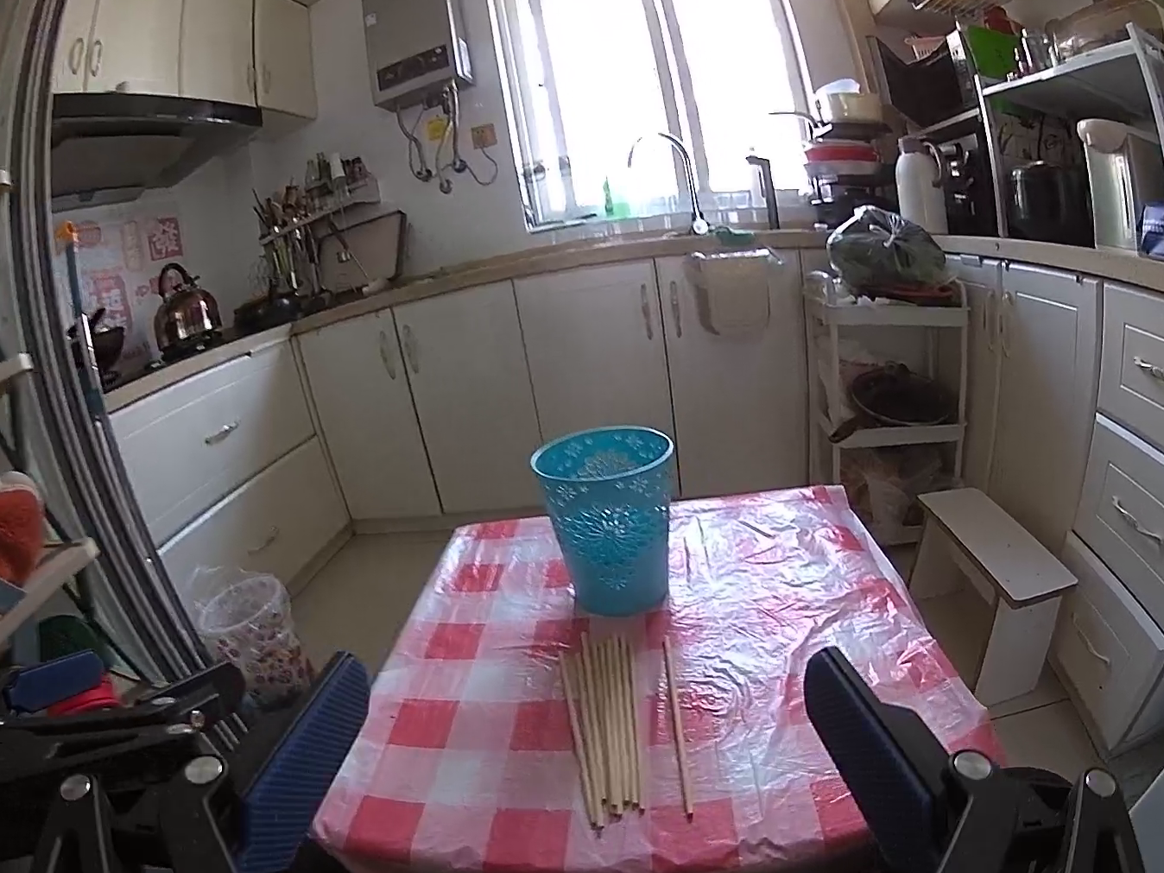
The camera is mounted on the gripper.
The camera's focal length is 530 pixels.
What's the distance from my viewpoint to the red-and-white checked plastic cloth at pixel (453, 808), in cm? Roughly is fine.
34 cm.

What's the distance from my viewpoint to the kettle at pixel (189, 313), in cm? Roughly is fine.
121 cm.

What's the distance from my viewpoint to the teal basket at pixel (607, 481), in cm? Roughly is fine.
45 cm.

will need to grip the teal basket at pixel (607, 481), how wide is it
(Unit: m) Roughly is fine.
0.11 m.

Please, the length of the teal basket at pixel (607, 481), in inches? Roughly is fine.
8 in.

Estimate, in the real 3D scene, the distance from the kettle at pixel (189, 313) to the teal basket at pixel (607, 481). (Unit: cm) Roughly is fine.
156 cm.

